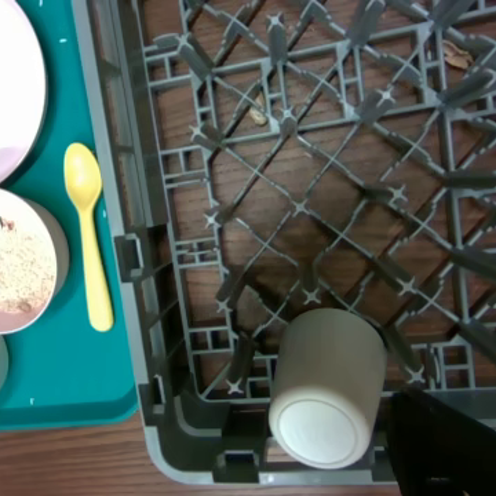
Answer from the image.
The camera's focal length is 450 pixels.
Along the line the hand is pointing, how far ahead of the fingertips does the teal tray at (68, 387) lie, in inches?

About 9.8 in.

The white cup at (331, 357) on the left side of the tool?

No.

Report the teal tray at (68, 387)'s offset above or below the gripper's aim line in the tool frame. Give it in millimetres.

219 mm down.

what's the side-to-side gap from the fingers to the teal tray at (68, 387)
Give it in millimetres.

109 mm to the left.

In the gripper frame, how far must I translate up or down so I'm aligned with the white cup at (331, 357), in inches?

4.0 in down.

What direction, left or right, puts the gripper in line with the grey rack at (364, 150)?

Right.

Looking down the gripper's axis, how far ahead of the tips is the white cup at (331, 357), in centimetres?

About 14.6 cm.

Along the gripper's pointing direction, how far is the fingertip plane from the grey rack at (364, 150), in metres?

About 0.249 m.

